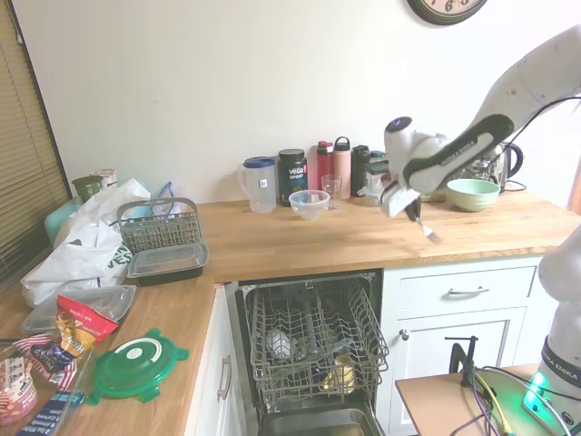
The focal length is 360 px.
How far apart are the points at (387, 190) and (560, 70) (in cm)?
46.0
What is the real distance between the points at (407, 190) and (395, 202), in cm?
5.1
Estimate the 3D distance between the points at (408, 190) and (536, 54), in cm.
45.7
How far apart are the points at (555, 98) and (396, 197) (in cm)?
43.1
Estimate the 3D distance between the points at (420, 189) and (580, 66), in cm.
35.6
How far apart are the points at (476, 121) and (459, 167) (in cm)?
10.3
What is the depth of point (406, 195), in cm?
101.9
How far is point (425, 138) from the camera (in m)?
0.871
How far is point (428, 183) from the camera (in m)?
0.821
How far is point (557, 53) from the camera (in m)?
0.591
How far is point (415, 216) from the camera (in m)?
1.105
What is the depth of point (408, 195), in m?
1.024
